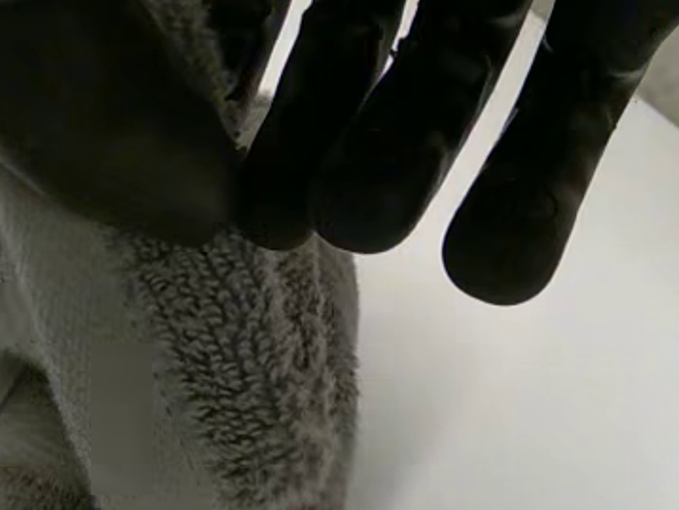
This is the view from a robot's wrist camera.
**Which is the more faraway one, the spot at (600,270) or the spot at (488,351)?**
The spot at (600,270)

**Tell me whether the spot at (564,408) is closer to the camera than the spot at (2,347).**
No

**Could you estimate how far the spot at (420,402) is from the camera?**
Around 25.8 cm

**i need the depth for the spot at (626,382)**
Around 32.6 cm

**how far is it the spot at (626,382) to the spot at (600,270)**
Around 7.5 cm

